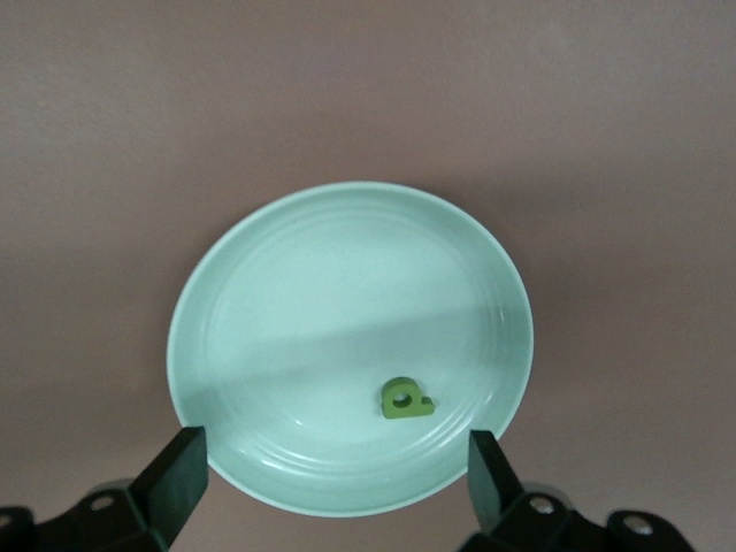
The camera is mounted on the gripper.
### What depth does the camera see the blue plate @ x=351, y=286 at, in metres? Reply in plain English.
The distance between the lens and the blue plate @ x=351, y=286 is 0.25 metres.

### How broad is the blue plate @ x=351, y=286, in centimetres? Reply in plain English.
Side to side, the width of the blue plate @ x=351, y=286 is about 20 centimetres.

